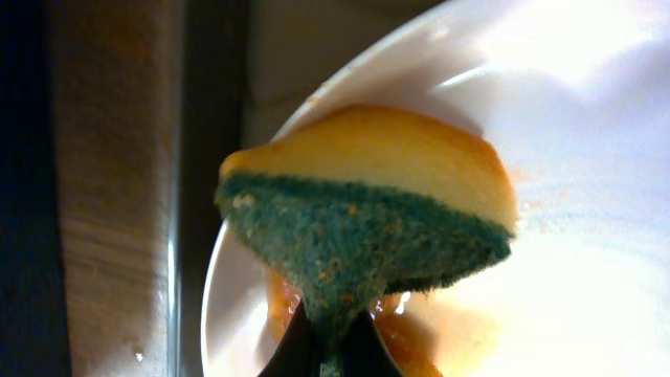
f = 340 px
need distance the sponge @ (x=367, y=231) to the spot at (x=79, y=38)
~10.2 cm
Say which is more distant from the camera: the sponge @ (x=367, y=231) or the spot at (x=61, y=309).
the spot at (x=61, y=309)
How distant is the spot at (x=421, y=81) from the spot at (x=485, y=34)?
~1.6 cm
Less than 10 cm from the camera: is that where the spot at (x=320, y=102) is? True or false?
true
